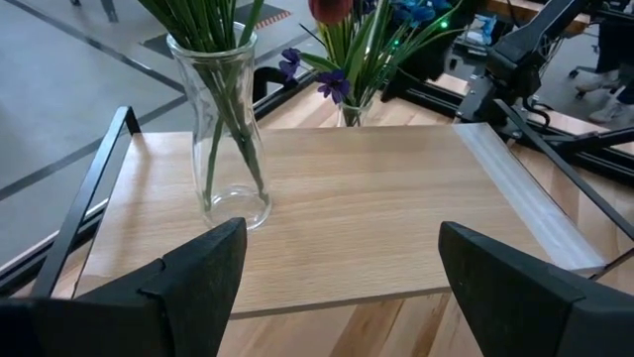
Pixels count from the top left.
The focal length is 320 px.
Prompt: Which way should I jog the tool to line it up with the vase at column 353, row 114, left or right?
Response: Right

Prompt: How far must the jaws travel forward to reach the level of the vase at column 353, row 114? No need to be exact.
Response: Approximately 320 millimetres

